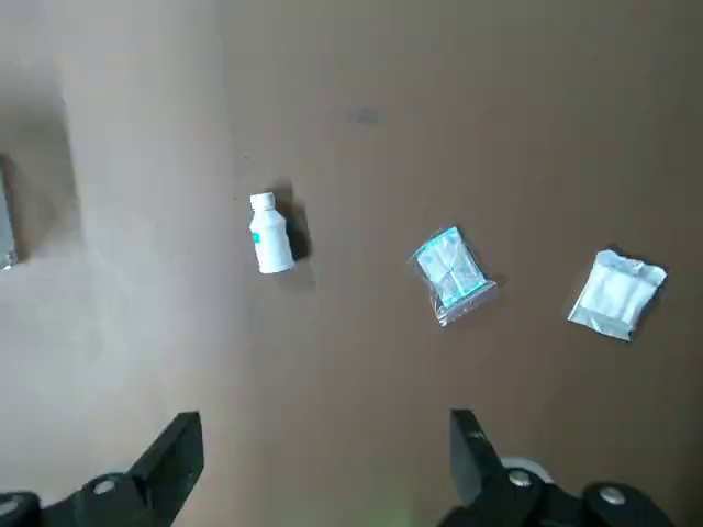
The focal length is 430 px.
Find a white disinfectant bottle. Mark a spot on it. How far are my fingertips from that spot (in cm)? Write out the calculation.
Where the fingertips would meet: pixel (329, 414), depth ≈ 15.6 cm
White disinfectant bottle: pixel (267, 225), depth ≈ 52.8 cm
Forward = object depth − fingertip depth = 52.8 − 15.6 = 37.2 cm
Right of the fingertips ≈ -9.7 cm
Down from the fingertips ≈ -10.4 cm
Straight-line distance = √(forward² + right² + down²) = √(37.2² + (-9.7)² + (-10.4)²) = 39.8 cm
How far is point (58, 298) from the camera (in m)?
0.598
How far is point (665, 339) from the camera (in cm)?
58.9
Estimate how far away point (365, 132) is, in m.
0.541
